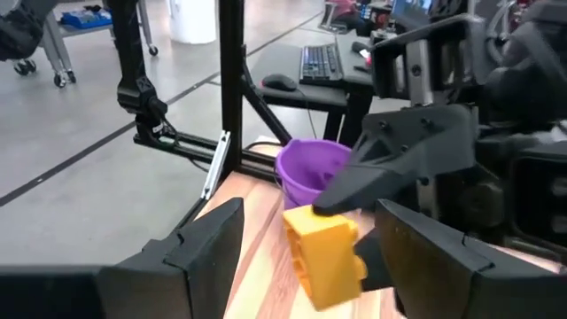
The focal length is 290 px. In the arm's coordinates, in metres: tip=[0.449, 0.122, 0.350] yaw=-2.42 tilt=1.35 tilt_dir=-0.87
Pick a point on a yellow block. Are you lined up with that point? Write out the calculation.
Yellow block: at (330, 268)
Going straight down, the gripper lands at: (309, 222)
Offset right in the image ≈ 0.009 m
Offset up in the image ≈ -0.012 m
Image right, in the arm's axes = (cos(yaw), sin(yaw)) = (cos(-2.42), sin(-2.42)) = (-0.751, -0.661)
Image up, in the arm's axes = (-sin(yaw), cos(yaw)) = (0.661, -0.751)
Move = offset right * image right + offset up * image up = 0.009 * (-0.751, -0.661) + (-0.012) * (0.661, -0.751) = (-0.015, 0.003) m
New position = tip + move = (0.449, 0.122) + (-0.015, 0.003) = (0.434, 0.125) m
Length of the move = sqrt((-0.015)^2 + 0.003^2) = 0.015 m
Lined up (within 0.02 m)? 0.015 < 0.02, so yes
